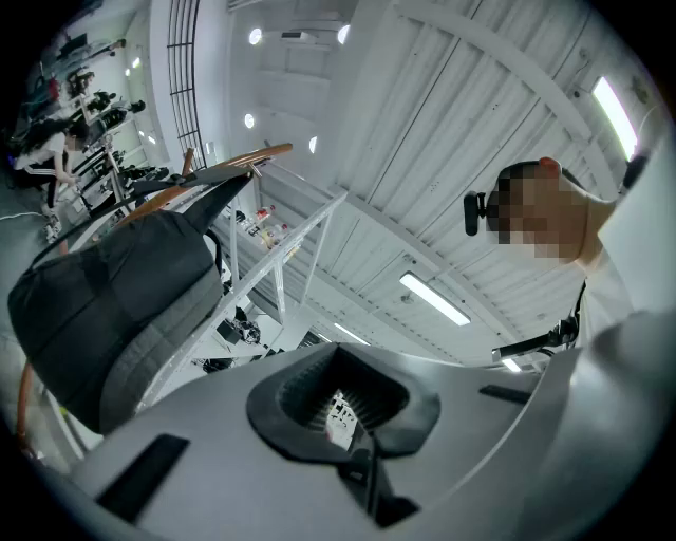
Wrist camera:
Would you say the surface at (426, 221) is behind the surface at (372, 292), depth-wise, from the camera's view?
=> no
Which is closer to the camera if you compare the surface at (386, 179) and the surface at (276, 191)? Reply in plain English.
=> Closer: the surface at (276, 191)
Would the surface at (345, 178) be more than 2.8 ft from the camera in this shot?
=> yes
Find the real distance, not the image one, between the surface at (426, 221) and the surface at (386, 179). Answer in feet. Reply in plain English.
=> Just about 2.2 ft.
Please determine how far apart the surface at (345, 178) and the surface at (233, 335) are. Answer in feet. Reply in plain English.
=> I'd say 6.4 ft.
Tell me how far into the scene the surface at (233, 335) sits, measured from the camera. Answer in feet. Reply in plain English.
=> 2.9 ft or so.
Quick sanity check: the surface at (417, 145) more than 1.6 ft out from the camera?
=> yes
